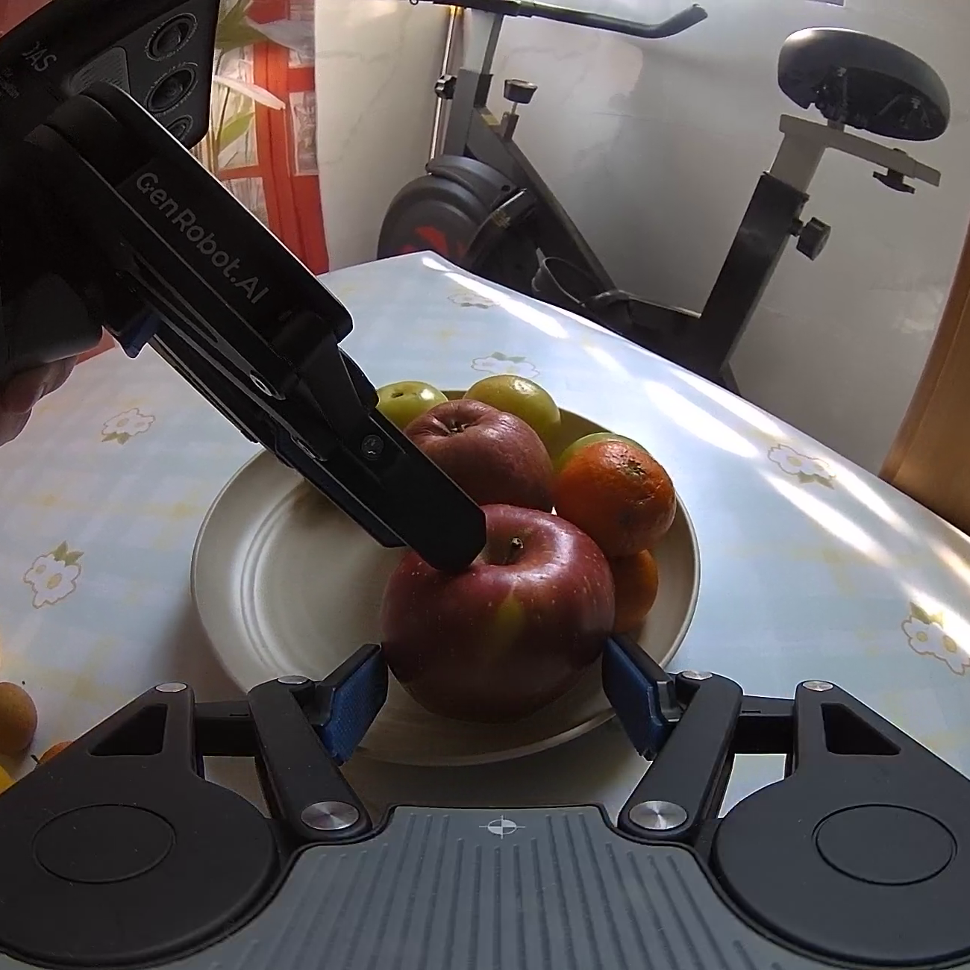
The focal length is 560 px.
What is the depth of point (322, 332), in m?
0.089
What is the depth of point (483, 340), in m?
0.404
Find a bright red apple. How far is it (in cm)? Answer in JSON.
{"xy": [489, 641], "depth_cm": 11.9}
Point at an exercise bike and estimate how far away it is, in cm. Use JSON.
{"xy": [481, 207], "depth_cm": 86.6}
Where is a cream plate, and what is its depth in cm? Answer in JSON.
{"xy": [290, 580], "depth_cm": 21.9}
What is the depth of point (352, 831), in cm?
5.5
